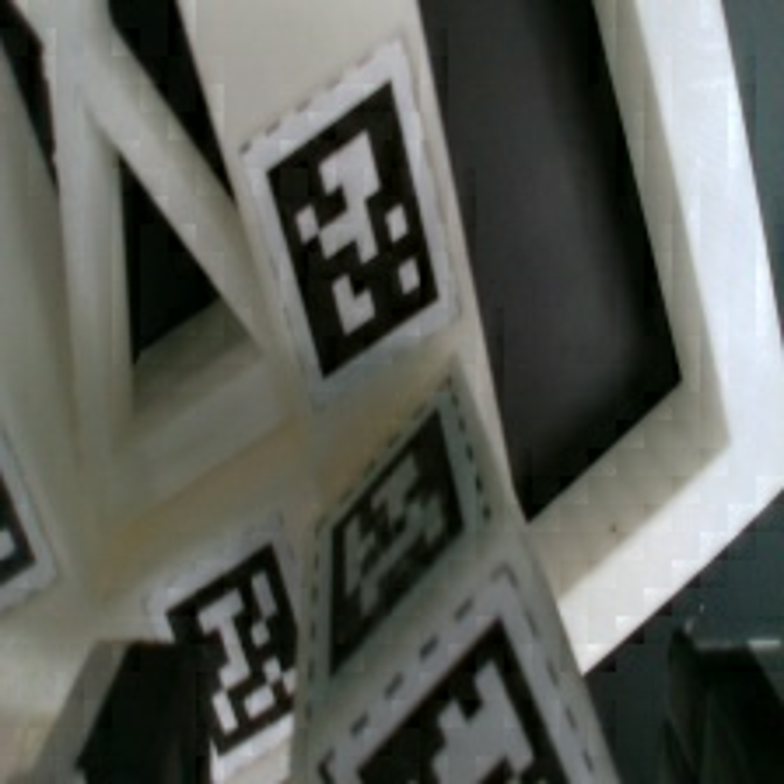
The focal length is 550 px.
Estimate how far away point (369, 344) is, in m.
0.08
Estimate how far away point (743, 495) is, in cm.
18.0
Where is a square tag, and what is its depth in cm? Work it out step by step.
Pixel: (344, 190)
Endpoints: (266, 242), (432, 198)
Span in pixels = √((432 - 266)² + (242 - 198)²) = 172 px
True span ≈ 2.4 cm
Distance from the camera = focal length · true span / span in pixels = 550 · 2.4 / 172 = 7.7 cm
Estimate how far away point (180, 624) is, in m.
0.09
